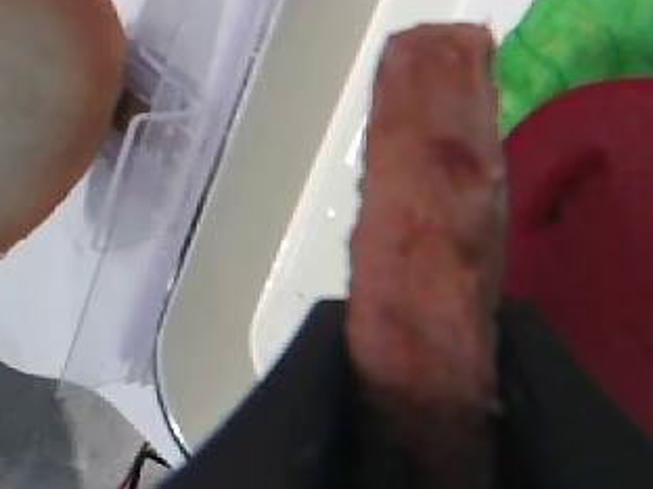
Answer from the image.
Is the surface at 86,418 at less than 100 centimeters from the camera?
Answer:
no
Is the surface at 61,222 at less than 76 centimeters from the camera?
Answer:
yes
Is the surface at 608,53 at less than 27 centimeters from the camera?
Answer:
yes
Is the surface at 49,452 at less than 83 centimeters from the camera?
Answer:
no
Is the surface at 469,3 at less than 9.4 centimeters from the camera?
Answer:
no
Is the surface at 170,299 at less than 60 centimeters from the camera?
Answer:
yes
